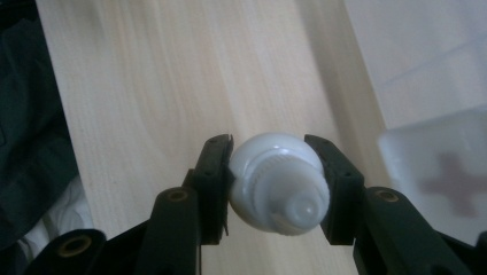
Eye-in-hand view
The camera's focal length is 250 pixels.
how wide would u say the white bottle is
approximately 29 mm
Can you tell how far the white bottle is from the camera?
approximately 70 mm
